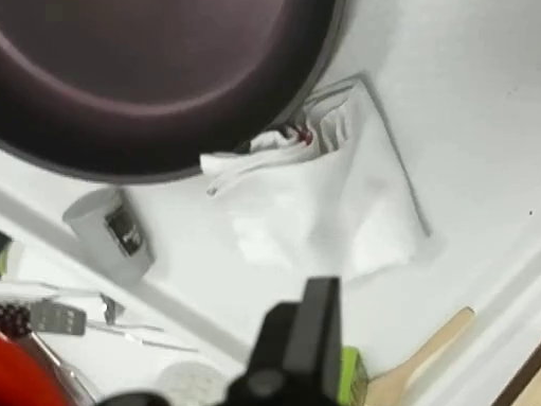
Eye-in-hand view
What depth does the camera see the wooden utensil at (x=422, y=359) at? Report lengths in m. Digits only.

0.625

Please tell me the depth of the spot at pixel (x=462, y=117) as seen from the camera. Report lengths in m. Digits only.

0.548

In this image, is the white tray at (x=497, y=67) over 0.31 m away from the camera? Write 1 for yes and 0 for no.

1

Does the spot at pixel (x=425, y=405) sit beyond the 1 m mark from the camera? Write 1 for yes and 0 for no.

0

